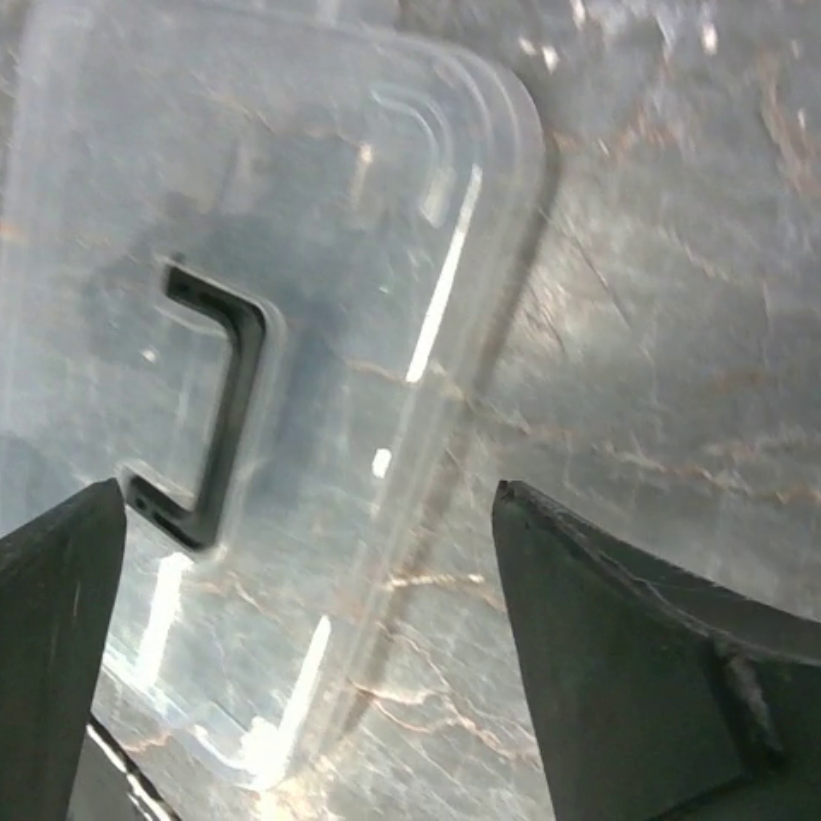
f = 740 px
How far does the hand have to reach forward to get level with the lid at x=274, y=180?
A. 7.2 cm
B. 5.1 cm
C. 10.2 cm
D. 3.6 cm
C
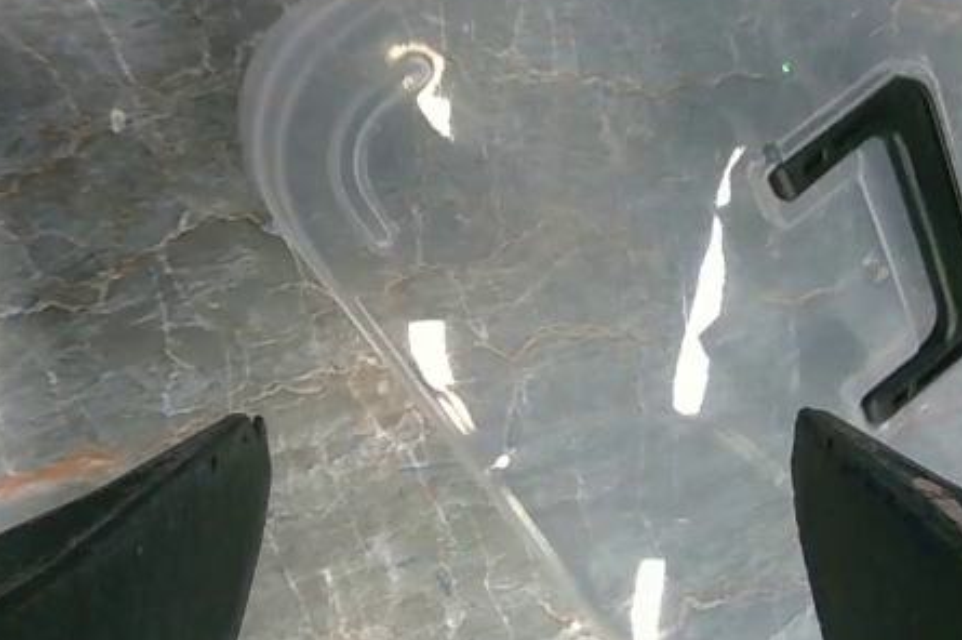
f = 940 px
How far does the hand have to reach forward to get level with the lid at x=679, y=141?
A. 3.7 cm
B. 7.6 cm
B
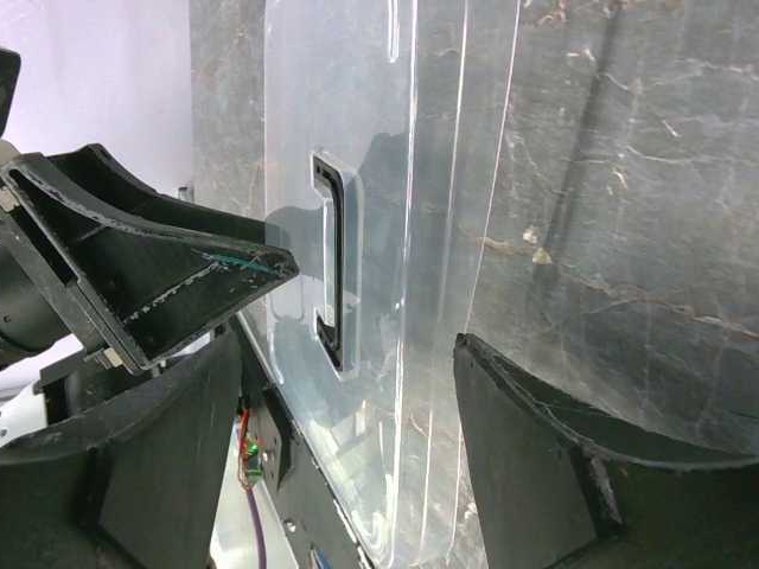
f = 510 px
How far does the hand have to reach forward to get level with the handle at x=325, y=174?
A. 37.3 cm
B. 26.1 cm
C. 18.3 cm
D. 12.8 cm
D
